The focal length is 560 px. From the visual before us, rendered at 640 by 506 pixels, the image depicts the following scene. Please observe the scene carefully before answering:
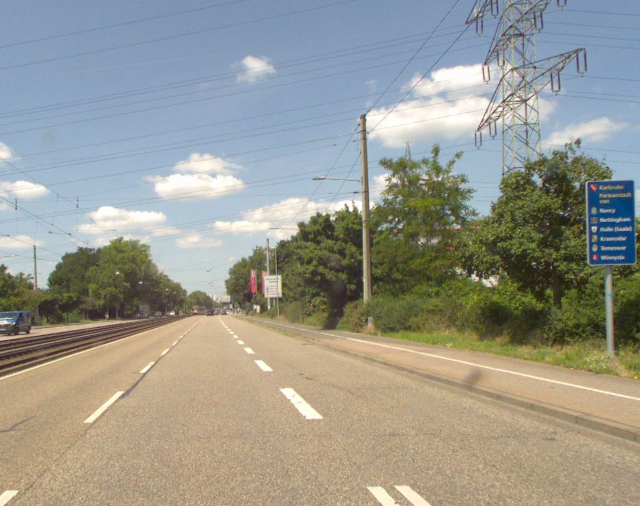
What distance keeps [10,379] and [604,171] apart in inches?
636

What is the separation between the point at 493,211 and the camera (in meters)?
19.0

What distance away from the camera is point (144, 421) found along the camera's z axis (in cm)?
731

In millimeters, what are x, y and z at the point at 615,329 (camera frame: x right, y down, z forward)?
(6843, 1875, 14923)

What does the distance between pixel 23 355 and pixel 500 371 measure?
57.1ft

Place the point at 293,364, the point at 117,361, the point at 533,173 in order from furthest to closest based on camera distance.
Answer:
the point at 533,173, the point at 117,361, the point at 293,364

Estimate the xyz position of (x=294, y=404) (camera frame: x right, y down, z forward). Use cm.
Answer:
(-44, 236, 880)

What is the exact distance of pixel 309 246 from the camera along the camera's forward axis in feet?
120

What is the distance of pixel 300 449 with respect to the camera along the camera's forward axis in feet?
19.8

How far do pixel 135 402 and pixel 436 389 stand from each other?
551 cm

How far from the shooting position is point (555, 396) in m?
9.24

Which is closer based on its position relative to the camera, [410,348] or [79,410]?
[79,410]

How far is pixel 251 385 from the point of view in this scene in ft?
35.8

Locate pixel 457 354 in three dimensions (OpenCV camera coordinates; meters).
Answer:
(3.65, 2.83, 16.39)

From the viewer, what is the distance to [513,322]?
19178mm

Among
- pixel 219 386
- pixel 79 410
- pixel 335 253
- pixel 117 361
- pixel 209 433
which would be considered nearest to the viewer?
pixel 209 433

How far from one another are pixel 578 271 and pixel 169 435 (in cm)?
1294

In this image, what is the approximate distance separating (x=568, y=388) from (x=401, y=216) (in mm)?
19315

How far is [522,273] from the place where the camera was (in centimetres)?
1703

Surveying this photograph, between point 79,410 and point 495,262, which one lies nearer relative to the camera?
point 79,410

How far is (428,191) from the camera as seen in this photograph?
29.9 metres

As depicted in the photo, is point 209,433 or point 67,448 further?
point 209,433

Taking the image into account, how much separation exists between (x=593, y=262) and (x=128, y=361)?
1211 cm
